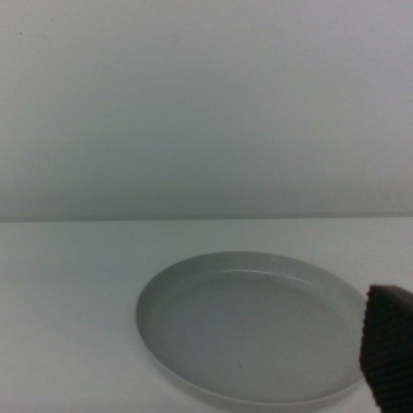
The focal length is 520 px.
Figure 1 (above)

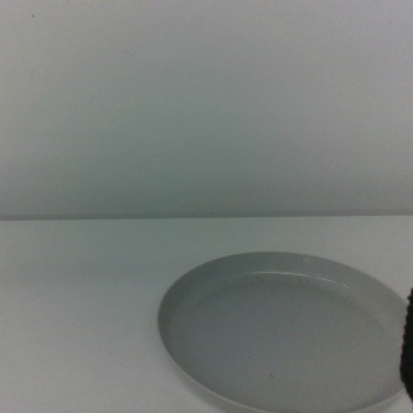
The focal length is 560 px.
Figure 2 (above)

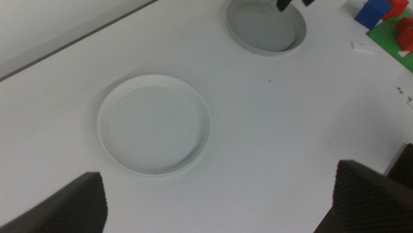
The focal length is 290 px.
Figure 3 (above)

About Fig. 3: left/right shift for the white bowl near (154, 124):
9 cm to the left
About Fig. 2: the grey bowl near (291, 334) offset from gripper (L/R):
9 cm to the right
